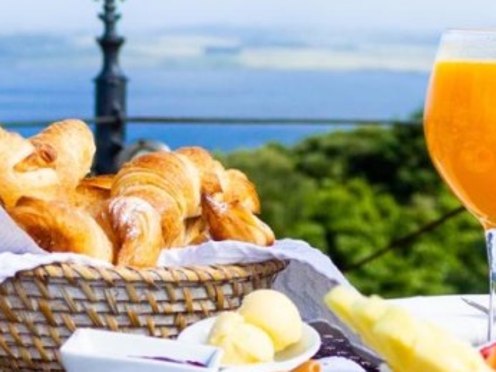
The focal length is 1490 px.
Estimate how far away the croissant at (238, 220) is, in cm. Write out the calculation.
Edge pixels: (204, 220), (271, 229)
Real size: about 6.2 cm
Size in pixels = sqrt((271 - 204)^2 + (229 - 220)^2) = 68 px
Distance from the camera = focal length * real size / size in pixels = 1490 * 6.2 / 68 = 135.9 cm
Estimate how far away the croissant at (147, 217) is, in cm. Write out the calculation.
Edge pixels: (151, 152), (150, 268)
Real size: about 10.4 cm
Size in pixels = sqrt((151 - 150)^2 + (268 - 152)^2) = 116 px
Distance from the camera = focal length * real size / size in pixels = 1490 * 10.4 / 116 = 133.6 cm
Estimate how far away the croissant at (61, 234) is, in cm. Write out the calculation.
Edge pixels: (12, 218), (109, 236)
Real size: about 8.3 cm
Size in pixels = sqrt((109 - 12)^2 + (236 - 218)^2) = 99 px
Distance from the camera = focal length * real size / size in pixels = 1490 * 8.3 / 99 = 124.9 cm
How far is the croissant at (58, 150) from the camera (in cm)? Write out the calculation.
Edge pixels: (22, 162), (94, 161)
Real size: about 6.9 cm
Size in pixels = sqrt((94 - 22)^2 + (162 - 161)^2) = 72 px
Distance from the camera = focal length * real size / size in pixels = 1490 * 6.9 / 72 = 142.8 cm
